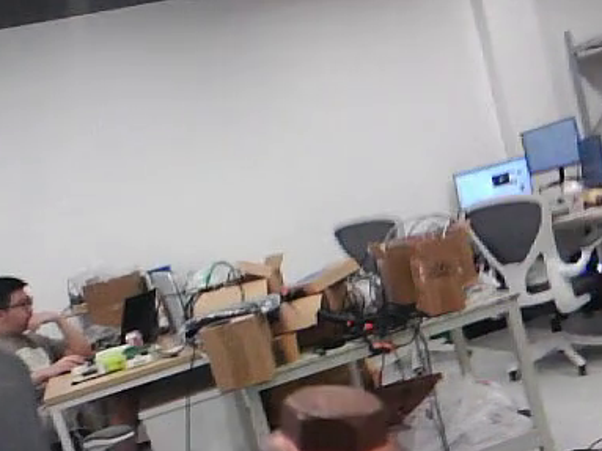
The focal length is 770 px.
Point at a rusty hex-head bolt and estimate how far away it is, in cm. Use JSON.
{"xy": [334, 428], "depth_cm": 9.9}
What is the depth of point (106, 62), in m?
3.62
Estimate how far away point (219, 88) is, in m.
3.80
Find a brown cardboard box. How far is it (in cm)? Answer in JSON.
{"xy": [239, 343], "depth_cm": 222.9}
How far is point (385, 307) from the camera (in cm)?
247.5
